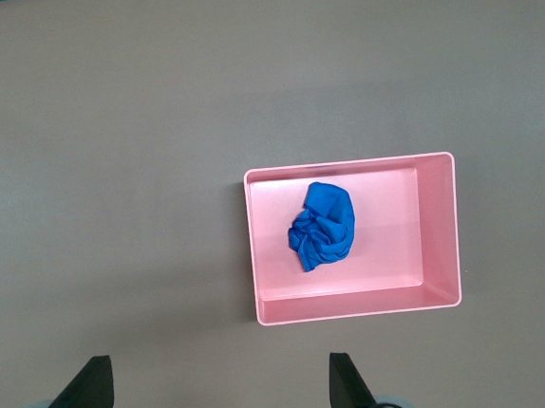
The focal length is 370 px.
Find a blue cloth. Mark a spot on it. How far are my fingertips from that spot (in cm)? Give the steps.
Where the fingertips would meet: at (221, 361), depth ≈ 16.4 cm
Blue cloth: at (322, 232), depth ≈ 60.4 cm
Ahead = object depth - fingertip depth = 60.4 - 16.4 = 44.0 cm
Right of the fingertips ≈ 13.7 cm
Down from the fingertips ≈ -5.1 cm
Straight-line distance = √(ahead² + right² + down²) = √(44.0² + 13.7² + (-5.1)²) = 46.4 cm
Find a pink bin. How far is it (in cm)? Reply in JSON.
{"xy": [402, 268], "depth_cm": 65.7}
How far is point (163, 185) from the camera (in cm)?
64.2
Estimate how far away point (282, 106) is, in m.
0.63
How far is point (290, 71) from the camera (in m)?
0.63
